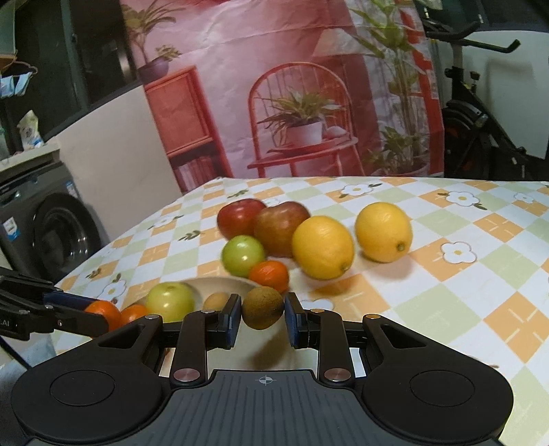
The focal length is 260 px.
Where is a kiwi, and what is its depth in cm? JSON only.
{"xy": [264, 302], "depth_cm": 13.8}
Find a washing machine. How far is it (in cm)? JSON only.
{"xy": [48, 231], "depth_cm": 97.9}
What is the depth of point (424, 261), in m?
0.215
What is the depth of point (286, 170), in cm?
97.9
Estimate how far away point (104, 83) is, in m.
1.054
